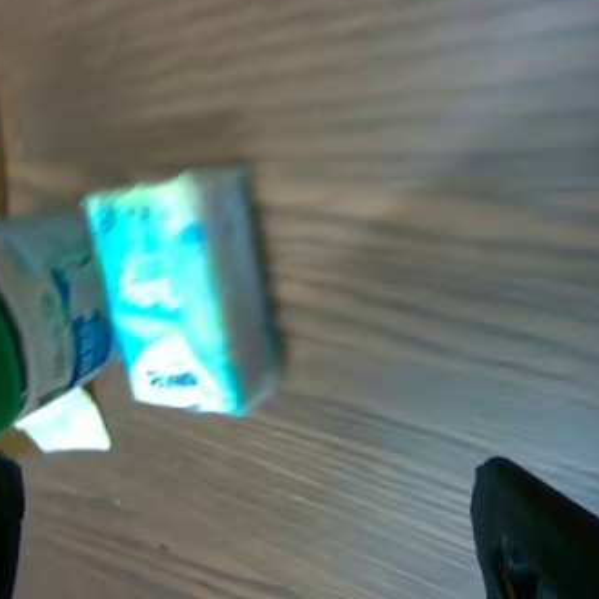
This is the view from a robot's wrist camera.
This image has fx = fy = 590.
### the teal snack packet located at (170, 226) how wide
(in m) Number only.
0.050

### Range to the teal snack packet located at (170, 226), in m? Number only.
0.170

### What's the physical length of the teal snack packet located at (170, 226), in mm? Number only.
72

